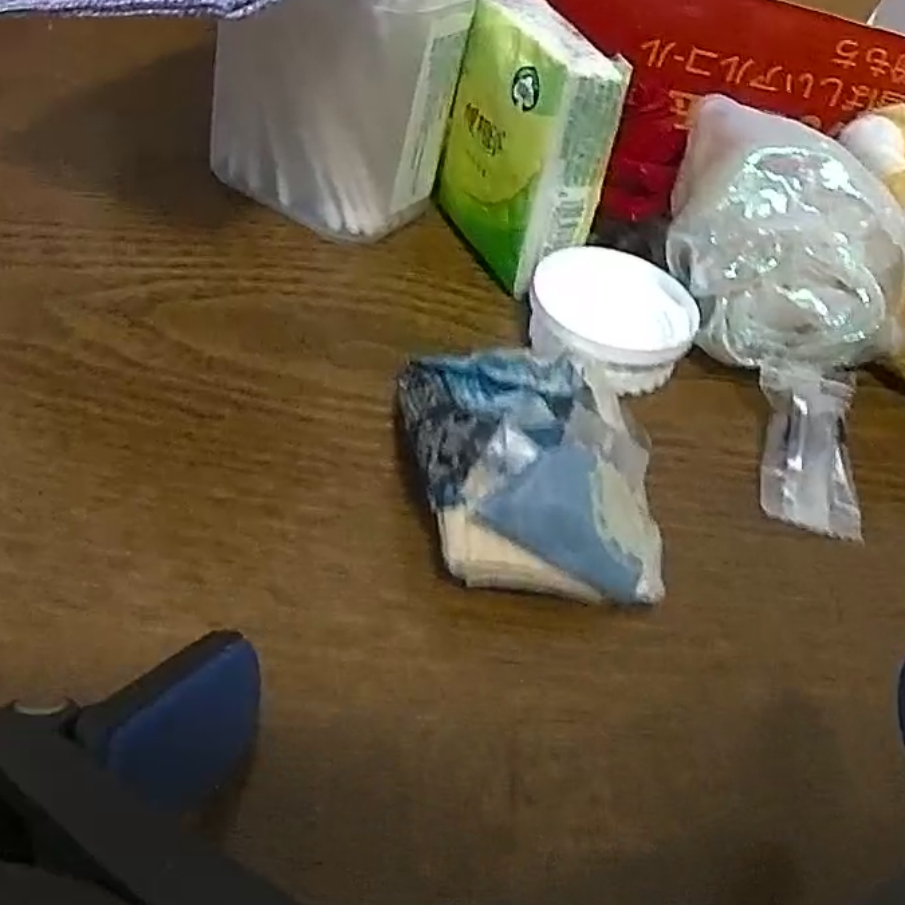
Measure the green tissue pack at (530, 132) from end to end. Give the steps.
True size ≈ 6.7 cm
Edges: (495, 273), (560, 13)
Size in the image = √((560 - 495)² + (273 - 13)²) = 268 px
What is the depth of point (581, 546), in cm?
17.4
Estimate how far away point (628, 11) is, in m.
0.285
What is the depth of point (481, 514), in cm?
17.1
